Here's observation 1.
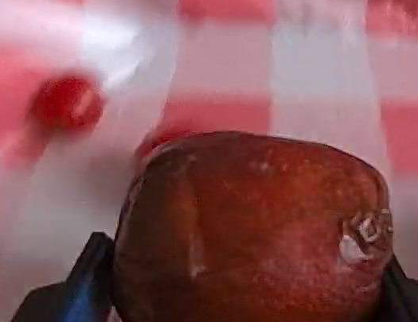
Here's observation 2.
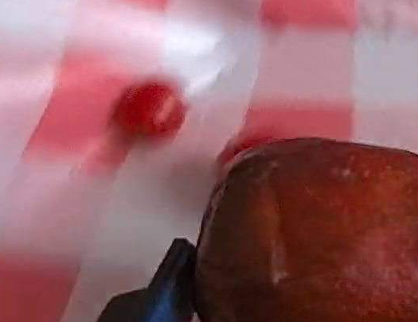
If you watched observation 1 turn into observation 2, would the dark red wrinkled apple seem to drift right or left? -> Right
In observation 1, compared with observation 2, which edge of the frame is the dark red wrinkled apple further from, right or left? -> Right
